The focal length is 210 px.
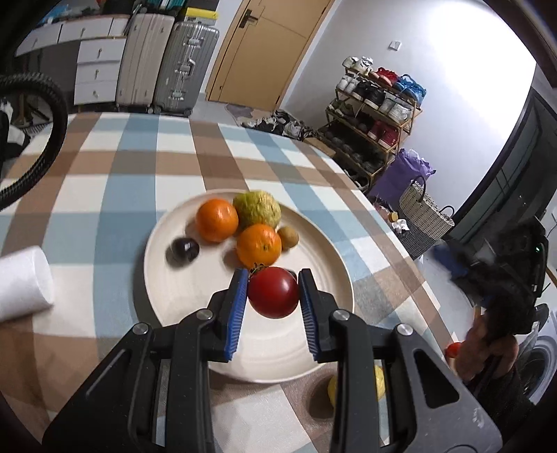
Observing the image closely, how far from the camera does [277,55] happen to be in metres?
1.842

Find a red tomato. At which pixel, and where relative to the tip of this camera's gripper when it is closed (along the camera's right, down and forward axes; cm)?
(273, 292), offset (0.1, 0.3, -2.4)

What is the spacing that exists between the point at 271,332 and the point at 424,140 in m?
1.895

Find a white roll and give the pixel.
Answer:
[23, 282]

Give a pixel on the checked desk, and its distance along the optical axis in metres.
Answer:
(115, 188), 0.219 metres

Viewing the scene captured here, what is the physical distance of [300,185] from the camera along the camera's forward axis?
1.330ft

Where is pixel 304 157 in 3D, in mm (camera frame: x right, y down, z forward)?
(78, -154, 512)

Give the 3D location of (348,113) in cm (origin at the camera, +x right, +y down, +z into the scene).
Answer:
(67.1, -94.2, 164.5)

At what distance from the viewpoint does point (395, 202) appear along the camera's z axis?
1298mm

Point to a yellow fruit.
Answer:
[378,382]

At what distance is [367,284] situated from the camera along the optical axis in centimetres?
28.7

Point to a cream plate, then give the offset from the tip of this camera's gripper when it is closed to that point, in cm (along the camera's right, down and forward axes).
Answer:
(324, 275), offset (6.3, 3.4, 12.2)

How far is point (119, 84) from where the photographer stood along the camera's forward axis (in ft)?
3.457

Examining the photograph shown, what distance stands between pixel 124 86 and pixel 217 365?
1830 millimetres

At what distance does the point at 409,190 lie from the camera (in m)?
1.066

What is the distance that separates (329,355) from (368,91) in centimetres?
187.7

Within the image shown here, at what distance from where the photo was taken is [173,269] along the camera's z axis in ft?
0.604

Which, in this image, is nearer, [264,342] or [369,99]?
[264,342]

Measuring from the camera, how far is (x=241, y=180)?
341 millimetres

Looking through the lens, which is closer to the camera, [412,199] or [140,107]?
[412,199]

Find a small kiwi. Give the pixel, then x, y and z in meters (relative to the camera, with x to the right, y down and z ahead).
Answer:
(288, 238), at (0.018, 0.022, 0.253)

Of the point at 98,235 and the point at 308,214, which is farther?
the point at 308,214

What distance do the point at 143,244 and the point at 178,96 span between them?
1659 millimetres
